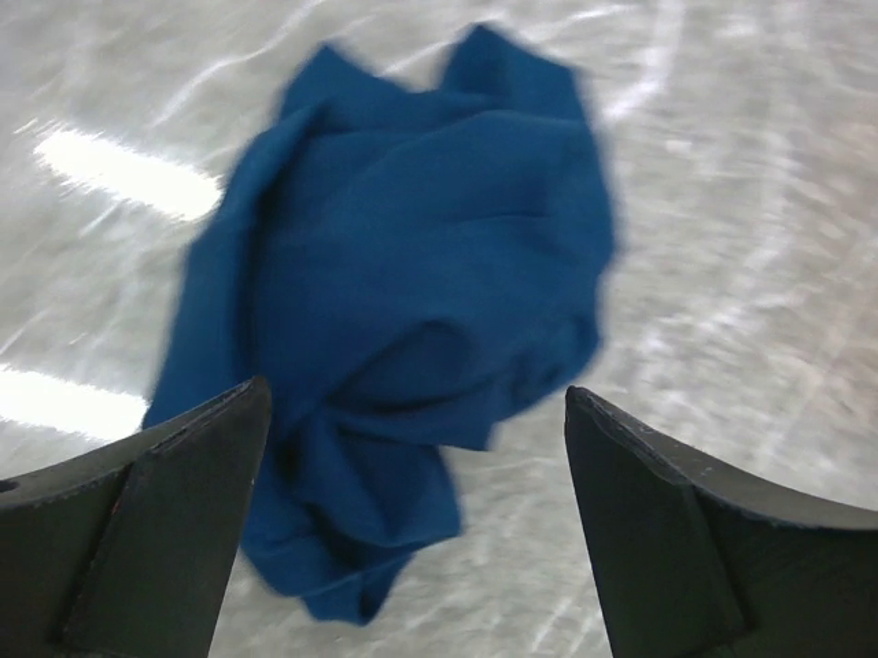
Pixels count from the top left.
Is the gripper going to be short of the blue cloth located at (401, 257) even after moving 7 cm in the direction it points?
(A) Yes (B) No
B
